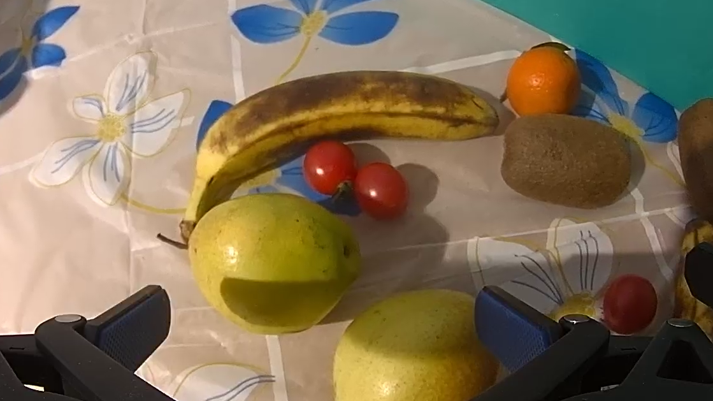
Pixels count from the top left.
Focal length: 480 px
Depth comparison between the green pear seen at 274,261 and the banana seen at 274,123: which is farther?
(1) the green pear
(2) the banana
2
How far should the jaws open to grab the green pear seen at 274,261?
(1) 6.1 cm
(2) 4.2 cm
1
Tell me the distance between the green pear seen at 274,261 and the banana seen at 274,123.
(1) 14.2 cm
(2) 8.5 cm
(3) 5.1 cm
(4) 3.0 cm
2
